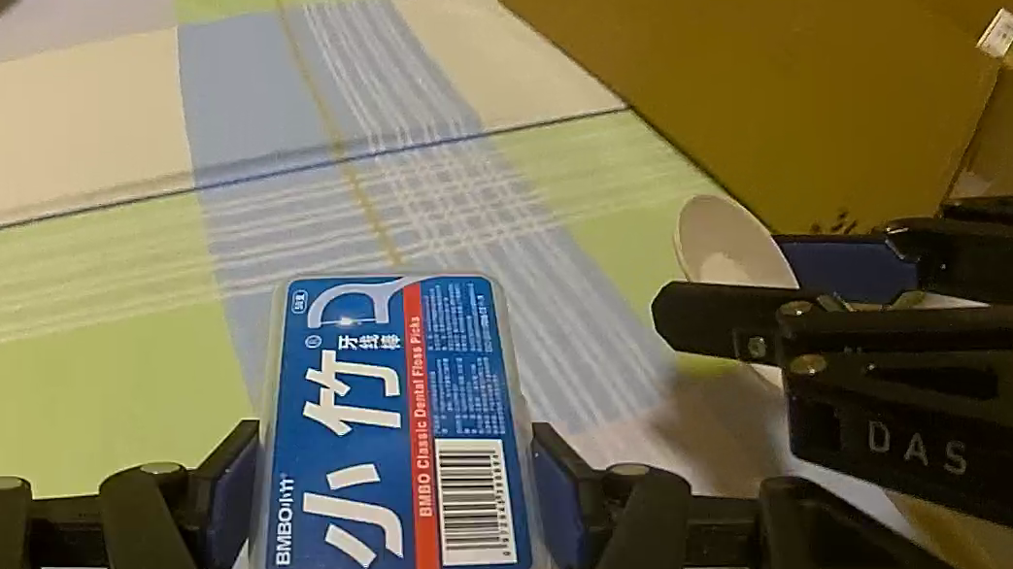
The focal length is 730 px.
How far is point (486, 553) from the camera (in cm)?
11.9
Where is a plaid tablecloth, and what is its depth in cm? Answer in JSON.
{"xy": [21, 186], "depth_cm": 31.7}
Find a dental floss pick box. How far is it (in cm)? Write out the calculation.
Pixel: (396, 435)
Edge pixels: (260, 454), (531, 454)
Size in pixels = 531 - 260 = 271 px
Physical size ~ 5.2 cm
Depth = focal length * physical size / size in pixels = 730 * 5.2 / 271 = 14.0 cm
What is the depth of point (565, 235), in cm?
30.6
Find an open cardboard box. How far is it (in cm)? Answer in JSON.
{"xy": [753, 50], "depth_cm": 28.9}
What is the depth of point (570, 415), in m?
0.235
